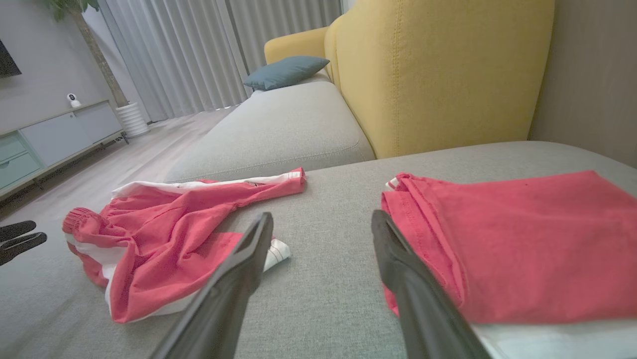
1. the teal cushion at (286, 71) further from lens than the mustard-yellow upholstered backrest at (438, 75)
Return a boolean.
true
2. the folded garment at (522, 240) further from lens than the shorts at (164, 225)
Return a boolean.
false
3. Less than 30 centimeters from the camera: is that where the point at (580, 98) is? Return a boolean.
false
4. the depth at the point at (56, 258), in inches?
about 12.3 inches
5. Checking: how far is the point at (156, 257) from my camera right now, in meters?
about 0.216 meters
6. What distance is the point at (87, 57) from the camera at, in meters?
about 2.666 meters
